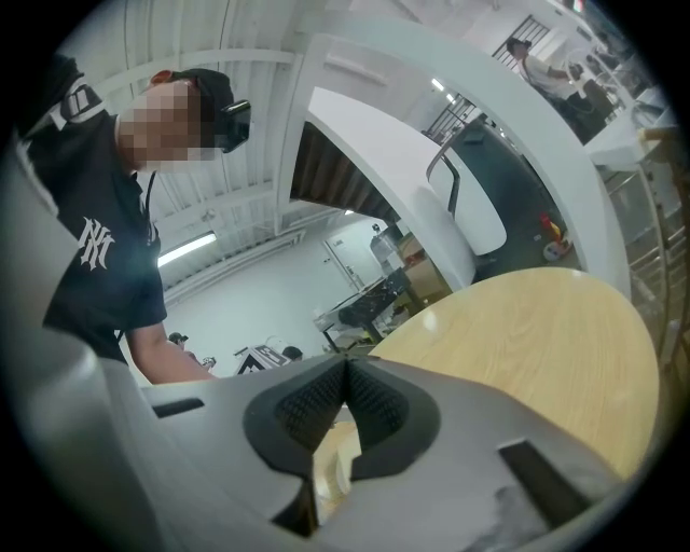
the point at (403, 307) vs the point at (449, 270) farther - the point at (403, 307)
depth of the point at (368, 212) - 9.9 ft
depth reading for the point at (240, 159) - 4.8 ft
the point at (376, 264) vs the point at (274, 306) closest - the point at (274, 306)
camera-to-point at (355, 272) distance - 13.1 ft
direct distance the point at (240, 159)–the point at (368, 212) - 7.5 ft
